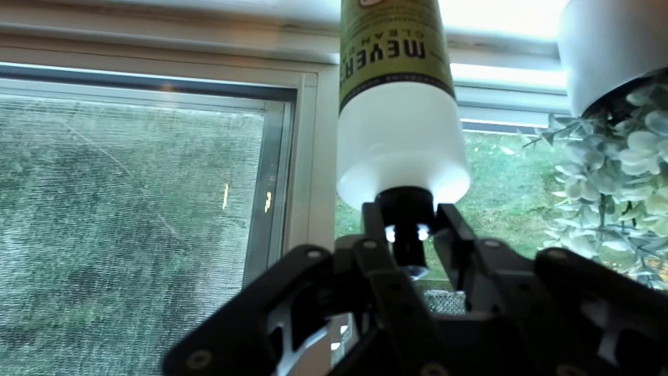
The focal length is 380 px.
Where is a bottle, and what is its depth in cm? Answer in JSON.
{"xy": [400, 147], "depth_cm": 15.6}
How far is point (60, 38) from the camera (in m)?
0.309
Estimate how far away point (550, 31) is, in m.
0.316
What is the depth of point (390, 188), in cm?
16.4
